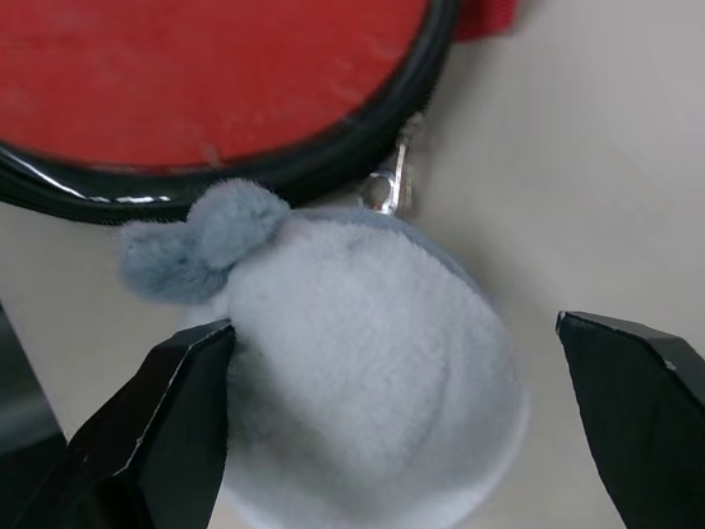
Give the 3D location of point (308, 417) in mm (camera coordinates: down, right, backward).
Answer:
(26, -8, -86)

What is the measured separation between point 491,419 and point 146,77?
0.444ft

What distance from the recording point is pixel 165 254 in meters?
0.09

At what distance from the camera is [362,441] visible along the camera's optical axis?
86 mm

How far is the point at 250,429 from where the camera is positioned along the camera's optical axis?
0.09m

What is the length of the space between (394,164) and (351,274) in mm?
82

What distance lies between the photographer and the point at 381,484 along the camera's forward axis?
0.09 metres

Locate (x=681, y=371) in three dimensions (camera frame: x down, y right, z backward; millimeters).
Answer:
(15, 46, -71)

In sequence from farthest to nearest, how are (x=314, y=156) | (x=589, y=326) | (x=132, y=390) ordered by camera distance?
(x=314, y=156) > (x=589, y=326) > (x=132, y=390)

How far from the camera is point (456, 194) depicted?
0.17m

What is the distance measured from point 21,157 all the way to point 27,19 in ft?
0.15

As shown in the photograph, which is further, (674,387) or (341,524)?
(341,524)

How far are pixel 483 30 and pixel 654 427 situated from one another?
0.478 ft

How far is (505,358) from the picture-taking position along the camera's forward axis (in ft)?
0.32

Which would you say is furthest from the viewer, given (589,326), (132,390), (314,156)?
(314,156)

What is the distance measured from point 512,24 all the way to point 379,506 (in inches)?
6.38

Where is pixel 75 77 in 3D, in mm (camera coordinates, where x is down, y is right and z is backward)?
(-56, -83, -150)

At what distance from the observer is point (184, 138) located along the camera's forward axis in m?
0.15

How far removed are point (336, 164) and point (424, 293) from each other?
0.233ft

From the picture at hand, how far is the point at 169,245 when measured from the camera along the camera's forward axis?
91mm

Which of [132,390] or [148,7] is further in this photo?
[148,7]

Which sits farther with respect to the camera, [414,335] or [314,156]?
[314,156]

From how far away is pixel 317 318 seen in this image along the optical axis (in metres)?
0.09
